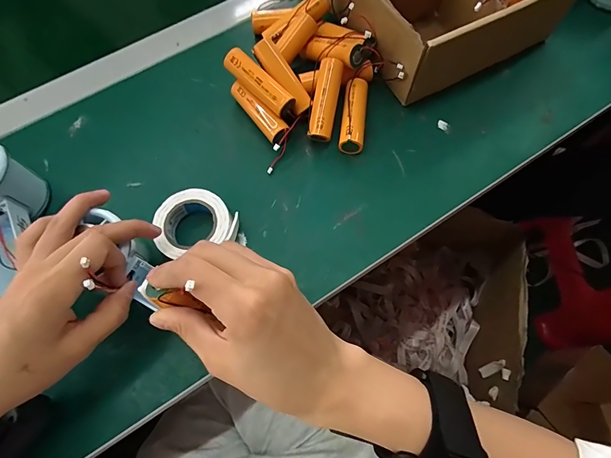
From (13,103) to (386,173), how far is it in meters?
0.375

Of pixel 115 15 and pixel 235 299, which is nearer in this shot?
pixel 235 299

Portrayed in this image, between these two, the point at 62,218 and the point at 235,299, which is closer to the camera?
the point at 235,299

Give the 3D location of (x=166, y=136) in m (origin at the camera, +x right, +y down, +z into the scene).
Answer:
(-0.136, -0.091, 0.361)

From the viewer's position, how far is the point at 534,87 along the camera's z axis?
1.207ft

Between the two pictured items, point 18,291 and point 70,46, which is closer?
point 18,291

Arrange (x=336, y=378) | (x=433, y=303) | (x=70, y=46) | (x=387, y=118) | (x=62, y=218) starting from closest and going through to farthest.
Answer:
(x=336, y=378), (x=62, y=218), (x=387, y=118), (x=433, y=303), (x=70, y=46)

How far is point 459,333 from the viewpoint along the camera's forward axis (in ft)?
2.769

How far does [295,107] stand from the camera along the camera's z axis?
339 mm

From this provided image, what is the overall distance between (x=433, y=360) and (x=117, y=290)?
75.4 centimetres

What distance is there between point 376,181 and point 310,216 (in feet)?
0.227

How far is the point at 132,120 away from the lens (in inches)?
14.16

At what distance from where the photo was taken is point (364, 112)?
0.344 m

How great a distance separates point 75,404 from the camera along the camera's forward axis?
0.898ft

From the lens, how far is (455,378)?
785 millimetres

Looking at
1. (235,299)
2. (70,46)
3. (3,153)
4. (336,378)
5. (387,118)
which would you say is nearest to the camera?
(235,299)

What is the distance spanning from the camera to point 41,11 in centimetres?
83.1

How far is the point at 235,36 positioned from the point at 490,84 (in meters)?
0.279

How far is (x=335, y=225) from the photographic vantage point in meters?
0.319

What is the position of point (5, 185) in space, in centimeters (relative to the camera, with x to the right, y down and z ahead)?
(-22.8, -3.3, 28.0)

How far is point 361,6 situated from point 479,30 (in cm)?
10.3

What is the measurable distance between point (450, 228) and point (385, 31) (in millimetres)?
670

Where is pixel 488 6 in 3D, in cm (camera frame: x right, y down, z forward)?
(15.5, -18.8, 31.2)
